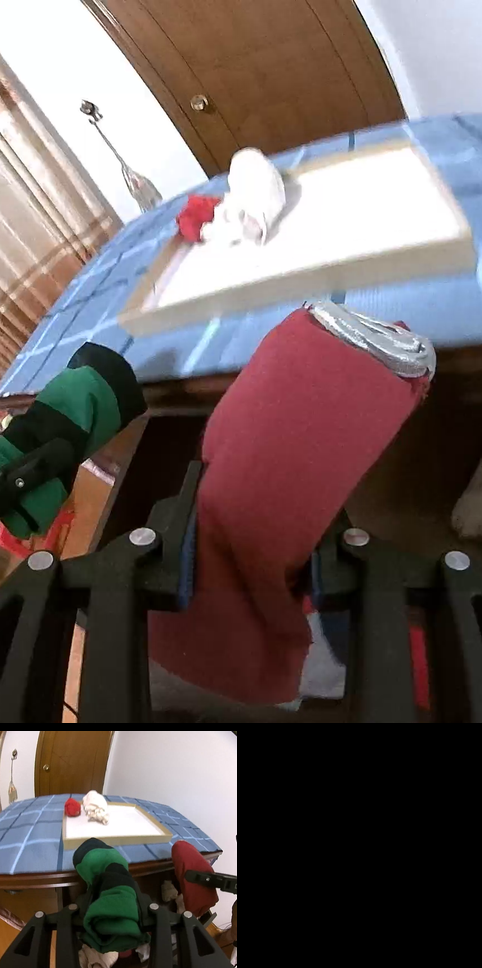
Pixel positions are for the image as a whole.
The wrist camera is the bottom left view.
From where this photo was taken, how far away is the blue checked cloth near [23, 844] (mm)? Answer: 211 mm or so.
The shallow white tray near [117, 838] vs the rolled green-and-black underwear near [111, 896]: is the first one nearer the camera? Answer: no
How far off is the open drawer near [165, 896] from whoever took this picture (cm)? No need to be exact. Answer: 33 cm.
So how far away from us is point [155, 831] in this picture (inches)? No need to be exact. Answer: About 15 in.
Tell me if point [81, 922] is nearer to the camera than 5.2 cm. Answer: no
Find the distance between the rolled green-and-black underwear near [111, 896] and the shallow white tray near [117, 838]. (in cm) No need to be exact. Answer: Close to 19 cm.
